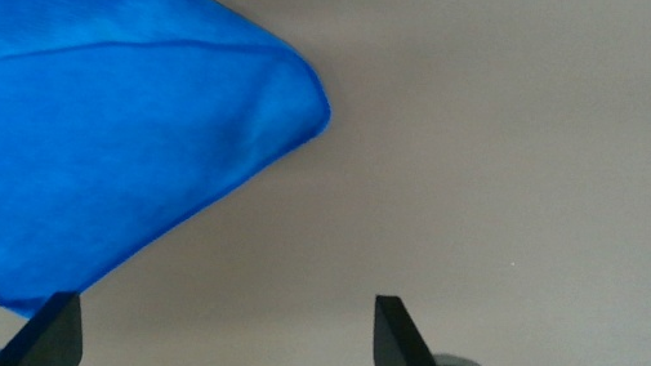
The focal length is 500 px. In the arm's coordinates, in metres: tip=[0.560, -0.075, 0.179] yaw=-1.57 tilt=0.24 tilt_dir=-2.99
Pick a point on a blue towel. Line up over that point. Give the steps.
Blue towel: at (57, 102)
Spot straight below the gripper: (235, 122)
Error right in the image ≈ -0.114 m
Error up in the image ≈ 0.018 m
Image right, in the arm's axes = (cos(yaw), sin(yaw)) = (cos(-1.57), sin(-1.57)) = (0.001, -1.000)
Image up, in the arm's axes = (-sin(yaw), cos(yaw)) = (1.000, 0.001)
Move = error right × image right + error up × image up = -0.114 × (0.001, -1.000) + 0.018 × (1.000, 0.001) = (0.018, 0.114) m
New position = tip + move = (0.560, -0.075) + (0.018, 0.114) = (0.578, 0.039) m
Distance to move = √(0.018² + 0.114²) = 0.115 m
Lined up before the move (within 0.02 m)? 0.115 ≥ 0.02, so no
